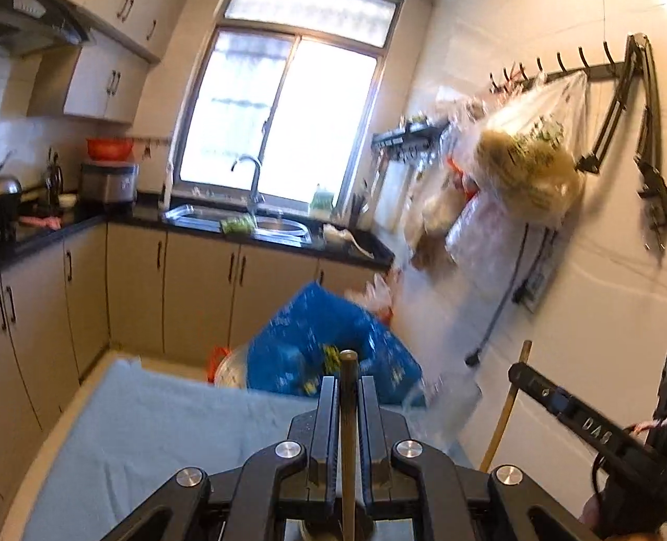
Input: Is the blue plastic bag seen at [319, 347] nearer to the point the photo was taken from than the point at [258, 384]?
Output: no
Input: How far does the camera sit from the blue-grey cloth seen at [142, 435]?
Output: 38.1 cm
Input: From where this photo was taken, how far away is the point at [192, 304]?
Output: 146.5 cm
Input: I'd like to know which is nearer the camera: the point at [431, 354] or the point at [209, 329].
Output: the point at [431, 354]
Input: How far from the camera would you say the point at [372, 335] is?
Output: 80.5 cm
